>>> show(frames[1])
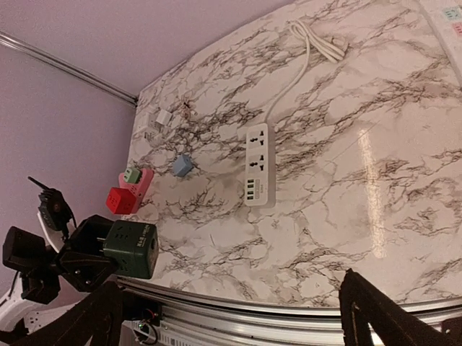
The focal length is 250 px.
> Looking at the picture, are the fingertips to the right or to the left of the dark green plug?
right
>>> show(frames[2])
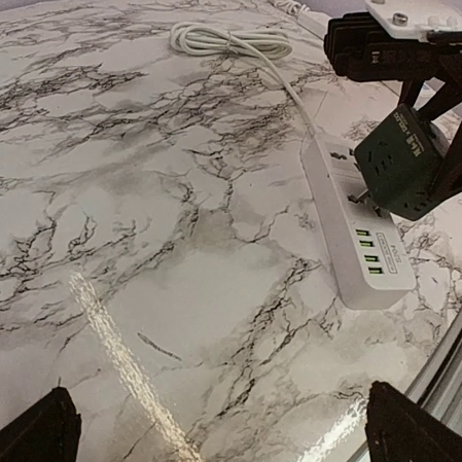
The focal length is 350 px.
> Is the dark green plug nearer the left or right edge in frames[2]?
right
